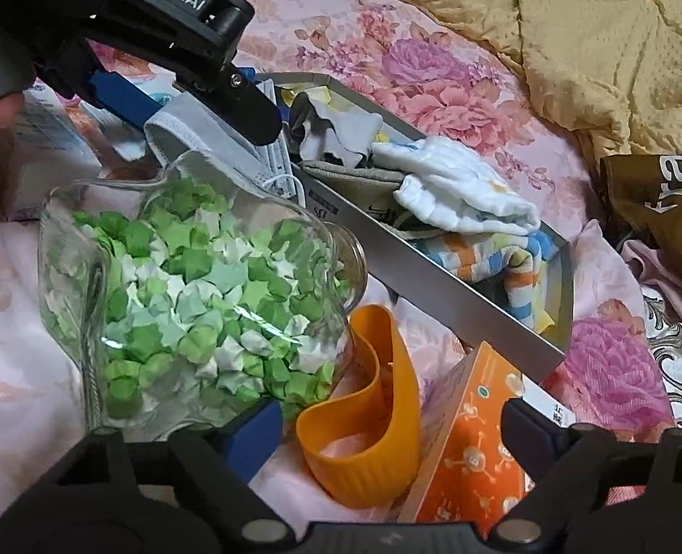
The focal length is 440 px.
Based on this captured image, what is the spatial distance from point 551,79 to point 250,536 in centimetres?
67.4

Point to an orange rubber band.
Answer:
(359, 421)

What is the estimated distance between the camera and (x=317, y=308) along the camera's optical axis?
7.23 inches

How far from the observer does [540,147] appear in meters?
0.573

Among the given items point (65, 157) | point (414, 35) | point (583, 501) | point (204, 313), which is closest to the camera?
point (583, 501)

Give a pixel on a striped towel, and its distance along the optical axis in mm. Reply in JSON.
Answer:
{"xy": [505, 257], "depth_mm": 247}

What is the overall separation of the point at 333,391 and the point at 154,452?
102 mm

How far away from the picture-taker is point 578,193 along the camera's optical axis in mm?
560

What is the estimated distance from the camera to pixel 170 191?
19.7cm

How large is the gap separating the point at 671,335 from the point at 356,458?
15.35 inches

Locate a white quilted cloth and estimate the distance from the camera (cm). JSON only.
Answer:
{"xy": [464, 187], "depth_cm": 27.0}

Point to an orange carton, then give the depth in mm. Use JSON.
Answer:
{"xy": [470, 451], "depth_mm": 164}

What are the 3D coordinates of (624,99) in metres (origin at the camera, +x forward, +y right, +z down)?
(0.613, 0.496, -0.331)

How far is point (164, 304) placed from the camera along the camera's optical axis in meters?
0.151

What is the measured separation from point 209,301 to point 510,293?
179mm

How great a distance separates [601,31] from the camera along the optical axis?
655 mm

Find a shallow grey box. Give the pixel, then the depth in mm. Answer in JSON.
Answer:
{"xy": [446, 281], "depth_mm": 250}

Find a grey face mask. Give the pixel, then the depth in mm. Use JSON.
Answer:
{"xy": [212, 137], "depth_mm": 225}

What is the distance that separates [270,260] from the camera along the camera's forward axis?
0.195 metres

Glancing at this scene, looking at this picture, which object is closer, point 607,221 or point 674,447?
point 674,447

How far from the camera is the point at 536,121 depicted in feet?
1.923

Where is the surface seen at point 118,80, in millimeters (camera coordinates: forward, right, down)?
(194, -122, -105)

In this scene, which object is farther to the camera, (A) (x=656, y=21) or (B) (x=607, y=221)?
(A) (x=656, y=21)
